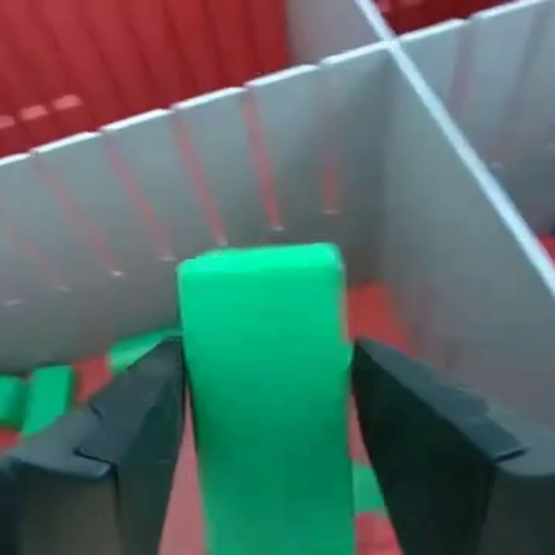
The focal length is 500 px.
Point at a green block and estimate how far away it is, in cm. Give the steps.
Position in the image: (261, 295)
Edges: (194, 410), (346, 396)
Apparent size = √((346 - 194)² + (410 - 396)²) = 153 px
True size ≈ 3.0 cm
Depth = focal length × true size / apparent size = 500 × 3.0 / 153 = 9.8 cm
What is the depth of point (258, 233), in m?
0.283
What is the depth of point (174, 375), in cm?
8.6
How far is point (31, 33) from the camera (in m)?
0.386
